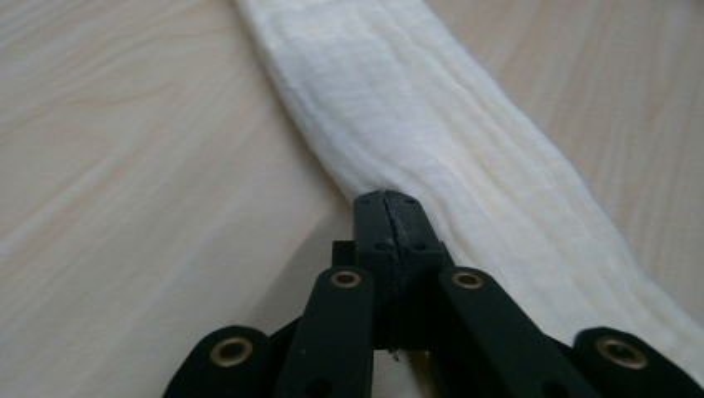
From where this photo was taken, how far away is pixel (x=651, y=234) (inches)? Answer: 5.2
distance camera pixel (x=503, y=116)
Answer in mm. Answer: 127
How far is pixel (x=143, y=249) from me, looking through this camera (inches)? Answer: 4.1
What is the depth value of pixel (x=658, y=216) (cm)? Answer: 13.5
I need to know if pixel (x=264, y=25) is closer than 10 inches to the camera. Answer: yep
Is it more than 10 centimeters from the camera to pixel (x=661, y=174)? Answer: yep
